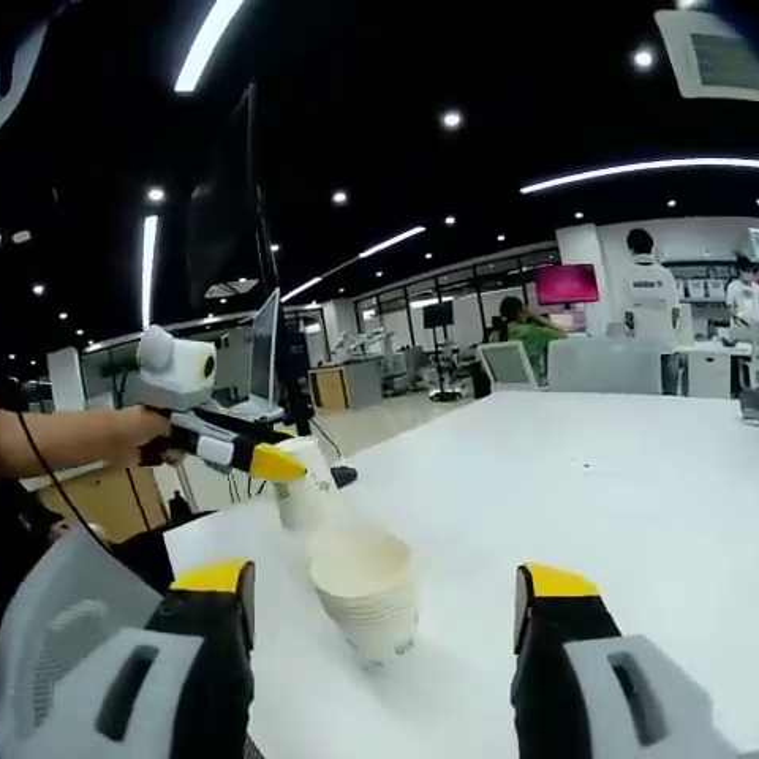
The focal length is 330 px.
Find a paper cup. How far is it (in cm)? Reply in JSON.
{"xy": [305, 502], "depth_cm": 29.3}
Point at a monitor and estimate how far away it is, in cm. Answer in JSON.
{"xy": [568, 283], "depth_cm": 255.8}
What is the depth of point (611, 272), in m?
3.88
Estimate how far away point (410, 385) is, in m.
5.48
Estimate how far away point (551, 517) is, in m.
0.39
